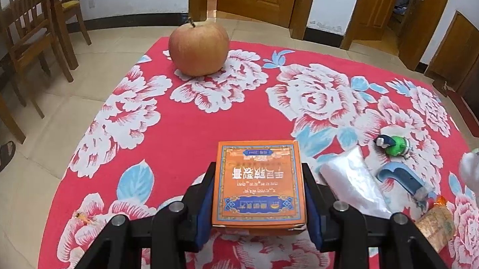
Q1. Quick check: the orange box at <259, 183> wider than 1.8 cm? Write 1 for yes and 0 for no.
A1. 1

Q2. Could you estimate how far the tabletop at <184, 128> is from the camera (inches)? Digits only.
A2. 7.0

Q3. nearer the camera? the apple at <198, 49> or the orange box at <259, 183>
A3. orange box

